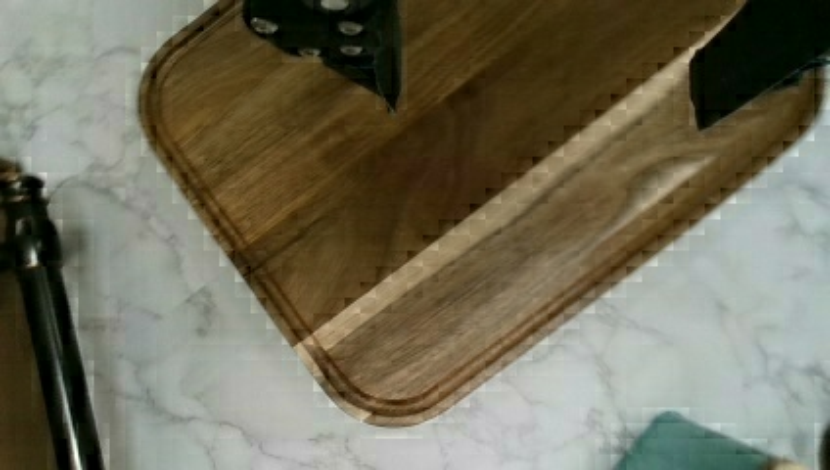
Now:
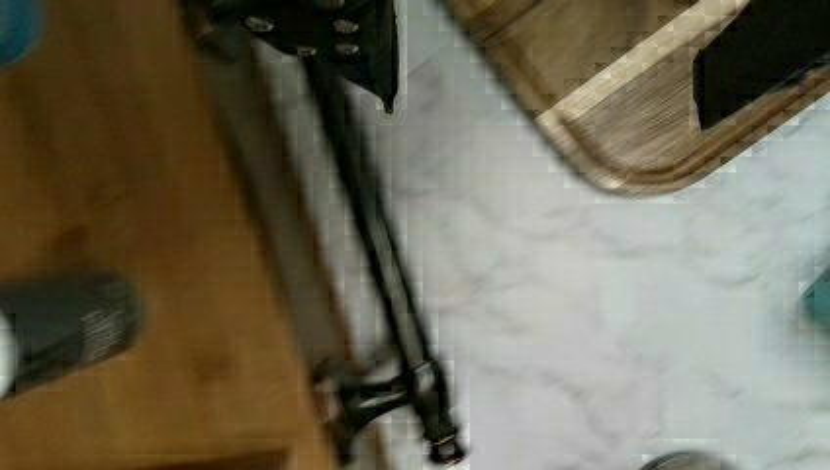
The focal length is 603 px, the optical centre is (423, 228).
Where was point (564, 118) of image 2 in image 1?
[313, 352]
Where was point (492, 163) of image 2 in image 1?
[258, 388]
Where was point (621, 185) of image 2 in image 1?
[370, 415]
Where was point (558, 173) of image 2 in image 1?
[321, 398]
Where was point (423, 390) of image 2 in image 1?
out of view
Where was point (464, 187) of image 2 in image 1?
[232, 411]
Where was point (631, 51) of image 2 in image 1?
[377, 286]
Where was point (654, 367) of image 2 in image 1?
out of view
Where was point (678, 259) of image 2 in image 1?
out of view
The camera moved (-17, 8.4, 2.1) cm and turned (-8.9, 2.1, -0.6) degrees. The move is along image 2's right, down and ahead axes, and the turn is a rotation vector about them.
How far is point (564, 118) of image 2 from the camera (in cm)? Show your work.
Match in image 1: (313, 352)
Lens distortion: small
Without the rotation = (313, 352) rotated by (8.9, -2.1, 0.6) degrees = (292, 256)
Parallax in x = 292 - 564 = -272 px
Pixels from centre = 292 - 423 = -131 px
Depth = (focal length * move right - pixels from centre * move ahead) / parallax = (603 * (-17) - (-131) * 2.1) / (-272) = (-10251 - (-275.1)) / (-272) = -9975.9 / (-272) = 36.7 cm
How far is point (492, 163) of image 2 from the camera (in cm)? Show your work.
Match in image 1: (258, 388)
Lens distortion: small
Without the rotation = (258, 388) rotated by (8.9, -2.1, 0.6) degrees = (238, 290)
Parallax in x = 238 - 492 = -254 px
Pixels from centre = 238 - 423 = -185 px
Depth = (focal length * move right - pixels from centre * move ahead) / parallax = (603 * (-17) - (-185) * 2.1) / (-254) = (-10251 - (-388.5)) / (-254) = -9862.5 / (-254) = 38.8 cm
